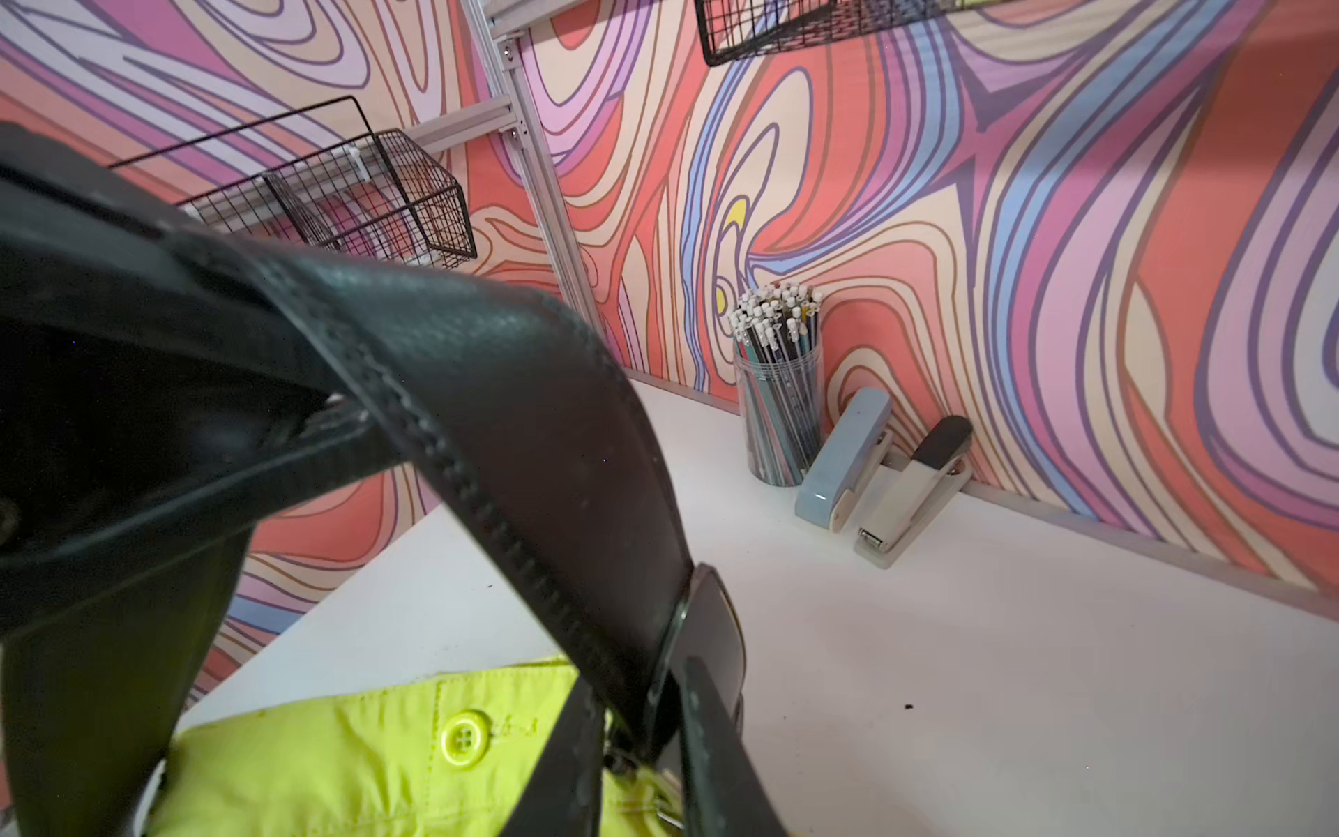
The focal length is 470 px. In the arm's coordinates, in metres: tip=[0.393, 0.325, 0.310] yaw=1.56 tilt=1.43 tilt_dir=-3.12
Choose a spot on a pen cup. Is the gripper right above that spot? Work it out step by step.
Pen cup: pixel (778, 388)
Spot straight below the gripper: (650, 684)
Gap right in the picture ~ 0.089 m
Gap up in the picture ~ 0.332 m
Picture right, in the arm's axes = (cos(yaw), sin(yaw)) = (cos(1.56), sin(1.56)) = (0.011, 1.000)
Picture up, in the arm's axes = (-sin(yaw), cos(yaw)) = (-1.000, 0.011)
Move = gap right * picture right + gap up * picture up = 0.089 * (0.011, 1.000) + 0.332 * (-1.000, 0.011) = (-0.331, 0.093) m
Goal = tip + move = (0.393, 0.325) + (-0.331, 0.093) = (0.062, 0.418) m
Distance to move = sqrt((-0.331)**2 + 0.093**2) = 0.344 m
Lined up (within 0.02 m)? 0.344 >= 0.02, so no
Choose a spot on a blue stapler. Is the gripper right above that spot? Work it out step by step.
Blue stapler: pixel (853, 451)
Spot straight below the gripper: (650, 684)
Gap right in the picture ~ 0.152 m
Gap up in the picture ~ 0.310 m
Picture right, in the arm's axes = (cos(yaw), sin(yaw)) = (cos(1.56), sin(1.56)) = (0.011, 1.000)
Picture up, in the arm's axes = (-sin(yaw), cos(yaw)) = (-1.000, 0.011)
Move = gap right * picture right + gap up * picture up = 0.152 * (0.011, 1.000) + 0.310 * (-1.000, 0.011) = (-0.308, 0.155) m
Goal = tip + move = (0.393, 0.325) + (-0.308, 0.155) = (0.085, 0.480) m
Distance to move = sqrt((-0.308)**2 + 0.155**2) = 0.345 m
Lined up (within 0.02 m)? 0.345 >= 0.02, so no
